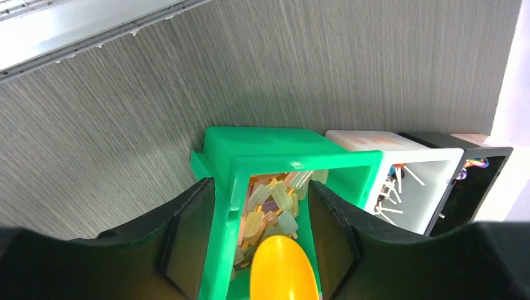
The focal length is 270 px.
What's the approach distance from the fingertips to the white bin near 359,140?
1: 5.7 centimeters
2: 11.7 centimeters
3: 8.2 centimeters
Answer: 3
What's the approach distance from the fingertips to the green bin near 245,151?
1: 2.8 centimeters
2: 1.8 centimeters
Answer: 2
how far is the green bin near 245,151 off the gripper centerline, left or right?
Answer: Left by 0.8 centimeters.
How should I move, left or right, to get my gripper in line with the white bin near 359,140?
1: left
2: right
Answer: 2
